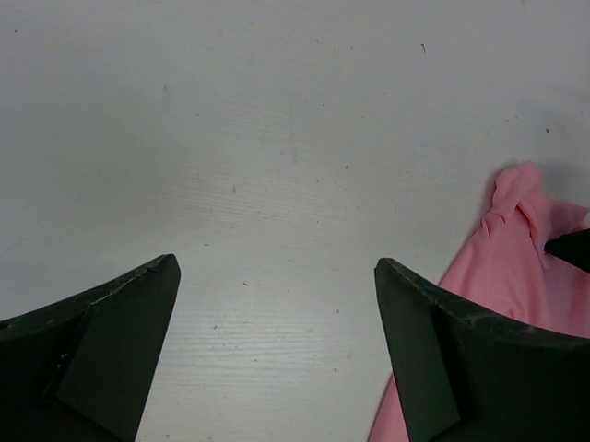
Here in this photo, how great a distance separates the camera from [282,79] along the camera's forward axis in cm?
32.8

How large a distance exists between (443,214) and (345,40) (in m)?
0.207

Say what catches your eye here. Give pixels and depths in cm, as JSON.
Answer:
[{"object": "pink t-shirt", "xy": [516, 250], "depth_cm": 42.3}]

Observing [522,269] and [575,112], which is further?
[575,112]

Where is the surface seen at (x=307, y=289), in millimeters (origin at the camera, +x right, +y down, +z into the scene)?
(18, 60, 333)

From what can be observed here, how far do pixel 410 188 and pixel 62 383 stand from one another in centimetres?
35.4

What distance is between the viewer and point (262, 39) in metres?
0.323

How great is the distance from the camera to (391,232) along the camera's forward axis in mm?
366

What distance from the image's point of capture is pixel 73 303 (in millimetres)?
95

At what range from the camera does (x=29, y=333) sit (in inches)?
2.79

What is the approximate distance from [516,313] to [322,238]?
26.4cm

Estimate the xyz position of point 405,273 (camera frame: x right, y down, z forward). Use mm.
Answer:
(39, 16, 122)

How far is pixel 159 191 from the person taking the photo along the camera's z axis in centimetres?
29.0

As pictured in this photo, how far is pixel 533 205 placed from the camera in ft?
1.380

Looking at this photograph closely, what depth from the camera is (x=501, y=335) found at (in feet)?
0.225

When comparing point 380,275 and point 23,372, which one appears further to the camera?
point 380,275

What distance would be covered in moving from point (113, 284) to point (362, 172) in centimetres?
28.5

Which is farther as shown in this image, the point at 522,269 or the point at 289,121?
the point at 522,269
